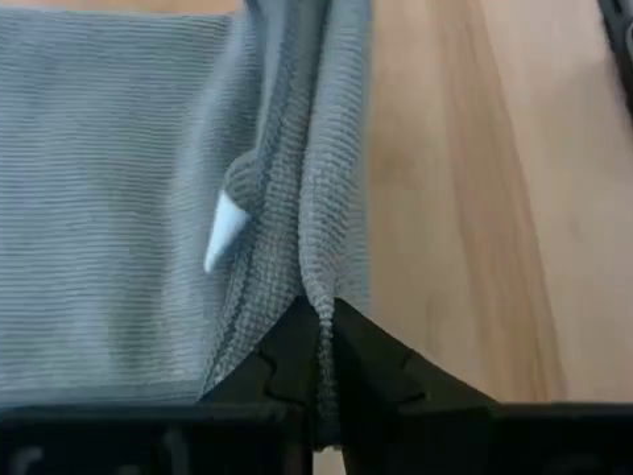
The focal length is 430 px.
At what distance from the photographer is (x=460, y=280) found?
6.41 inches

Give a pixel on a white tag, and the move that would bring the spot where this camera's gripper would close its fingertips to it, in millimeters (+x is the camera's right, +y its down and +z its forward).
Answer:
(228, 231), offset (-24, -22, 1)

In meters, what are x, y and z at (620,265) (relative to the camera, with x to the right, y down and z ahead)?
(0.123, 0.012, 0.182)

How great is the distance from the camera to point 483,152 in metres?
0.183

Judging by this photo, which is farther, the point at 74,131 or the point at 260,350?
the point at 74,131

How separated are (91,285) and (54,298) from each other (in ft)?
0.035

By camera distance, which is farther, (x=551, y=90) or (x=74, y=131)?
(x=551, y=90)

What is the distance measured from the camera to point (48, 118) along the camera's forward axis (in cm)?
13.4

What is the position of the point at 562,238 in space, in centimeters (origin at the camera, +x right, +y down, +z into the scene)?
(9.8, 0.0, 17.9)

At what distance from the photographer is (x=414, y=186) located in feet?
0.558

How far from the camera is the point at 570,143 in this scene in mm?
196

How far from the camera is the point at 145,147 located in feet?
0.453

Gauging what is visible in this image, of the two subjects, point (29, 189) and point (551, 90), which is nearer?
point (29, 189)

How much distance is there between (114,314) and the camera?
0.393 feet

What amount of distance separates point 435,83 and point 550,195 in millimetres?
67

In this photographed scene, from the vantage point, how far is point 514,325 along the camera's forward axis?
163mm

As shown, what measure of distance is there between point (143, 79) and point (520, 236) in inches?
6.05

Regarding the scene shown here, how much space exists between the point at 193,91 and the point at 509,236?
131mm
